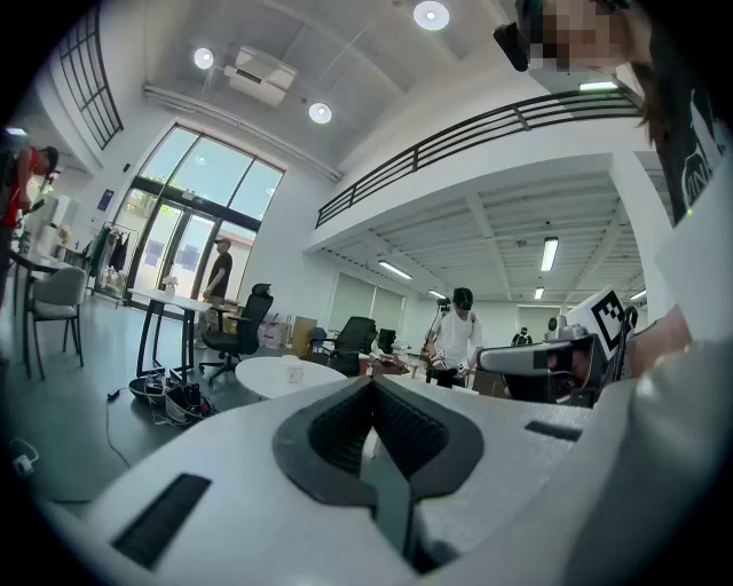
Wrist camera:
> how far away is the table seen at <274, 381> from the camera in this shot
Approximately 61.9 centimeters.
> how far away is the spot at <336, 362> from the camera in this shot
Approximately 162.6 centimeters.
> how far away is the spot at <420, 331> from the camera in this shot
Approximately 594.2 centimeters.
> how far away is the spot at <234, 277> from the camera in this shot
Approximately 351.0 centimeters.
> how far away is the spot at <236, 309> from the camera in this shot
Approximately 303.6 centimeters.
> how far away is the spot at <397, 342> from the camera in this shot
Approximately 608.5 centimeters.
